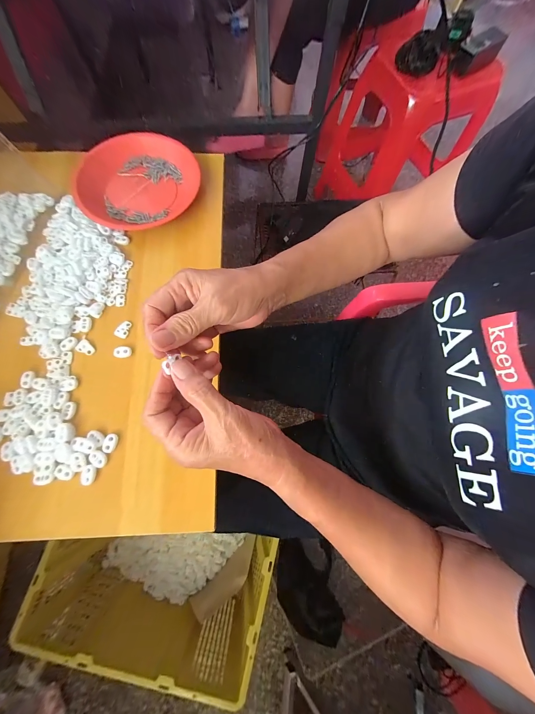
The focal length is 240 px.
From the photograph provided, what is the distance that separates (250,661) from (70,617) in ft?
1.339

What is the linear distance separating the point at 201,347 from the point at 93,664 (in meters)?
0.694

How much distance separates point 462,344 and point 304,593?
0.862m

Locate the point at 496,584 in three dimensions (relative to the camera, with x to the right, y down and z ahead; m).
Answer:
(0.179, 0.178, 0.187)

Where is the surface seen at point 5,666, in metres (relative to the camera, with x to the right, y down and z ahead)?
(-0.648, 0.764, 0.591)

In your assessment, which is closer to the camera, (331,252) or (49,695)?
(331,252)

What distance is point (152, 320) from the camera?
19.8 cm

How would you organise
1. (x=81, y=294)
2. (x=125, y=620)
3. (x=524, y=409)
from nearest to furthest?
(x=524, y=409) < (x=81, y=294) < (x=125, y=620)

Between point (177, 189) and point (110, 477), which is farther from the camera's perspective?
point (177, 189)

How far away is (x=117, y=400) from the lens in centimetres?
31.9

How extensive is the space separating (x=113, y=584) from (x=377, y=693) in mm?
793

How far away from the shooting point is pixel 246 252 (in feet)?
3.336

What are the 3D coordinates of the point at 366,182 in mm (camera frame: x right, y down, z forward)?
(492, -871, 1192)

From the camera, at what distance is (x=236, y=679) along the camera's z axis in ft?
1.622

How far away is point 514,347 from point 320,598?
90.4cm

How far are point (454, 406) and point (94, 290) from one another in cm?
45.9

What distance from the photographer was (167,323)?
196 millimetres

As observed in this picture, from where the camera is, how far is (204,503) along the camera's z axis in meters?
0.296

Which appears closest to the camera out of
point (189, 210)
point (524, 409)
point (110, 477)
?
point (524, 409)

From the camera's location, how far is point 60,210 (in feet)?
1.243

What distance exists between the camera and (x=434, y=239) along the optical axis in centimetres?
26.6

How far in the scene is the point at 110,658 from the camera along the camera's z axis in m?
0.473

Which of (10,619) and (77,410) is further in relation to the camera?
(10,619)
